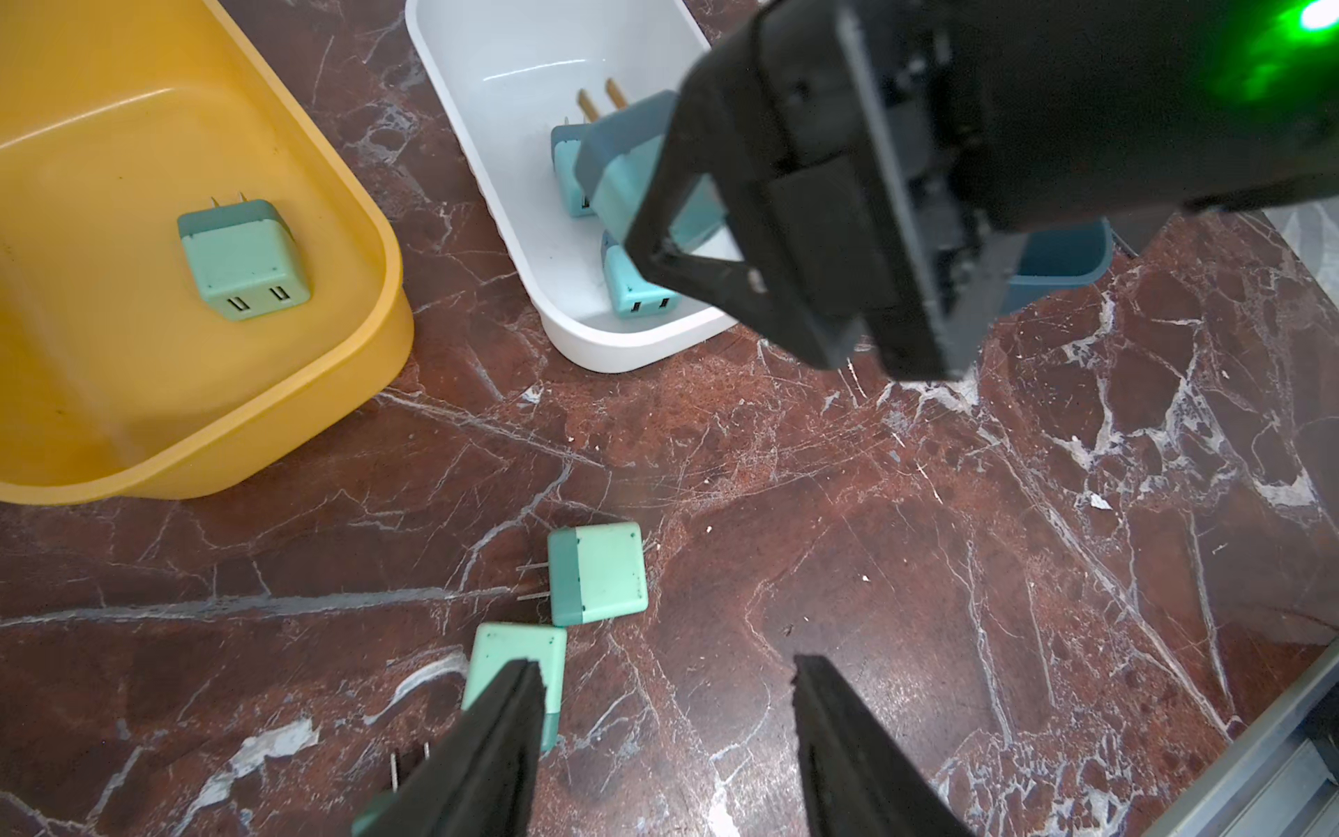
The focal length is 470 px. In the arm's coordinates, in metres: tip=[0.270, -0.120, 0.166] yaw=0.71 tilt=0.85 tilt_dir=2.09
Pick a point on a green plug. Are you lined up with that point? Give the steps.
Green plug: at (234, 239)
Spot straight below the gripper: (605, 634)
Error right in the image ~ -0.192 m
Error up in the image ~ 0.171 m
Image right, in the arm's axes = (cos(yaw), sin(yaw)) = (cos(0.71), sin(0.71)) = (0.758, 0.652)
Image up, in the arm's axes = (-sin(yaw), cos(yaw)) = (-0.652, 0.758)
Move = error right * image right + error up * image up = -0.192 * (0.758, 0.652) + 0.171 * (-0.652, 0.758) = (-0.257, 0.004) m
Target = tip + move = (0.270, -0.120) + (-0.257, 0.004) = (0.013, -0.116) m
Distance to move = sqrt((-0.257)**2 + 0.004**2) = 0.257 m
Lined up (within 0.02 m)? 0.257 >= 0.02, so no
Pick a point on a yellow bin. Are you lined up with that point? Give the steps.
Yellow bin: at (155, 399)
Spot straight below the gripper: (605, 634)
Error right in the image ~ -0.222 m
Error up in the image ~ 0.101 m
Image right, in the arm's axes = (cos(yaw), sin(yaw)) = (cos(0.71), sin(0.71)) = (0.758, 0.652)
Image up, in the arm's axes = (-sin(yaw), cos(yaw)) = (-0.652, 0.758)
Move = error right * image right + error up * image up = -0.222 * (0.758, 0.652) + 0.101 * (-0.652, 0.758) = (-0.234, -0.068) m
Target = tip + move = (0.270, -0.120) + (-0.234, -0.068) = (0.036, -0.188) m
Distance to move = sqrt((-0.234)**2 + (-0.068)**2) = 0.244 m
Lined up (within 0.02 m)? 0.244 >= 0.02, so no
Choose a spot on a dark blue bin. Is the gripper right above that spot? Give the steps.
Dark blue bin: at (1067, 257)
Spot straight below the gripper: (605, 634)
Error right in the image ~ 0.313 m
Error up in the image ~ 0.227 m
Image right, in the arm's axes = (cos(yaw), sin(yaw)) = (cos(0.71), sin(0.71)) = (0.758, 0.652)
Image up, in the arm's axes = (-sin(yaw), cos(yaw)) = (-0.652, 0.758)
Move = error right * image right + error up * image up = 0.313 * (0.758, 0.652) + 0.227 * (-0.652, 0.758) = (0.089, 0.376) m
Target = tip + move = (0.270, -0.120) + (0.089, 0.376) = (0.359, 0.256) m
Distance to move = sqrt(0.089**2 + 0.376**2) = 0.386 m
Lined up (within 0.02 m)? 0.386 >= 0.02, so no
